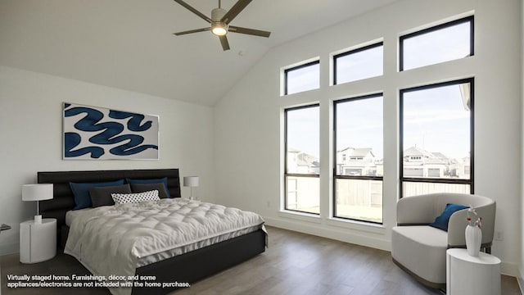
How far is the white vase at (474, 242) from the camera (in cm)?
246.7
